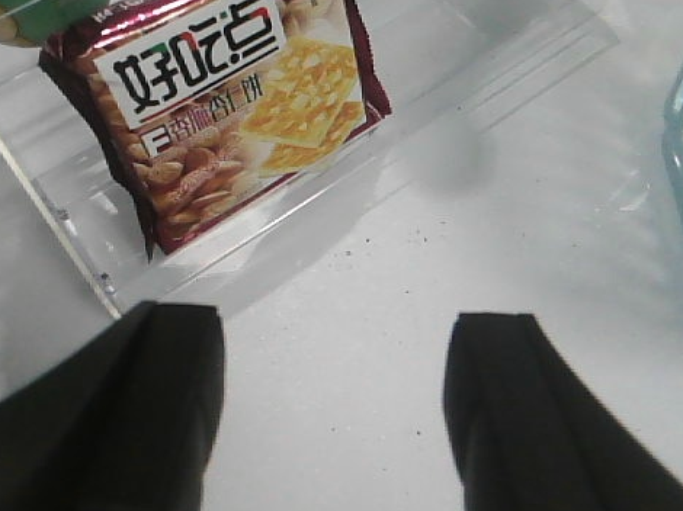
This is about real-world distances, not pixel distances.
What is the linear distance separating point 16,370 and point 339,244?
166mm

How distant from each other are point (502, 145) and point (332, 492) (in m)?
0.207

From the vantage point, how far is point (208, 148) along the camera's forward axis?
32.0cm

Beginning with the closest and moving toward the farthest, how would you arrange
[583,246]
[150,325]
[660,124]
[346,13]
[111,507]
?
[111,507]
[150,325]
[346,13]
[583,246]
[660,124]

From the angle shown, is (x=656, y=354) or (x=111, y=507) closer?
(x=111, y=507)

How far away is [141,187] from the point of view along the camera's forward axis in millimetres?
315

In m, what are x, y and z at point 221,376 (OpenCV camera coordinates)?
(-0.019, 0.019, 0.117)

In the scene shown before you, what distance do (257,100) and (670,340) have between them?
0.229 m

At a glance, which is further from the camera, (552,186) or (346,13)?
(552,186)

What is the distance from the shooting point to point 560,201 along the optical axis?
15.23 inches

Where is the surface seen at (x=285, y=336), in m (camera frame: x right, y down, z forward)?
(-0.027, 0.039, 0.352)

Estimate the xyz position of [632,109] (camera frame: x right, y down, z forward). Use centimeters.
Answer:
(17.1, -8.6, 41.4)

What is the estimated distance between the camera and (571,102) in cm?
41.6

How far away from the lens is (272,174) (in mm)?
355

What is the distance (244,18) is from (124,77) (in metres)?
0.056

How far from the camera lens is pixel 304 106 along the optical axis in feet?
1.120

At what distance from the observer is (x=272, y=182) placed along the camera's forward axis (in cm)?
35.8

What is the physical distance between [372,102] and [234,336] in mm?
143

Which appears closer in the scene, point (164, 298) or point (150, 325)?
point (150, 325)

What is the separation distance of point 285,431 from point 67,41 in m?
0.192

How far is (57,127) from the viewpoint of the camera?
0.405 meters

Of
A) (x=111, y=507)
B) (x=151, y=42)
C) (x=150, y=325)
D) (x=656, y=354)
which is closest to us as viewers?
(x=111, y=507)

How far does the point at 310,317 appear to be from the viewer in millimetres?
356
